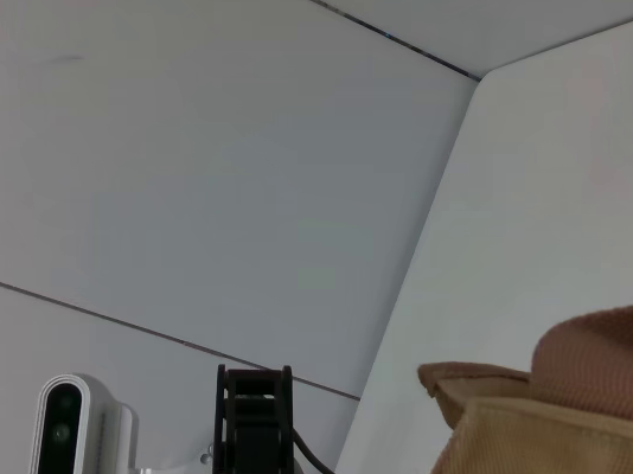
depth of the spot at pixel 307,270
The spot at pixel 307,270 has a depth from the camera of 80.8 centimeters.
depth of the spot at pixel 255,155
The spot at pixel 255,155 has a depth from the camera of 78.7 centimeters.
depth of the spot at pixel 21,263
The spot at pixel 21,263 has a depth from the camera of 72.1 centimeters.
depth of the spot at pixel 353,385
The spot at pixel 353,385 has a depth from the camera of 83.1 centimeters.
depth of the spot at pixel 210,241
The spot at pixel 210,241 has a depth from the camera of 77.6 centimeters.
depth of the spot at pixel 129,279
The spot at pixel 129,279 has a depth from the camera of 75.2 centimeters.
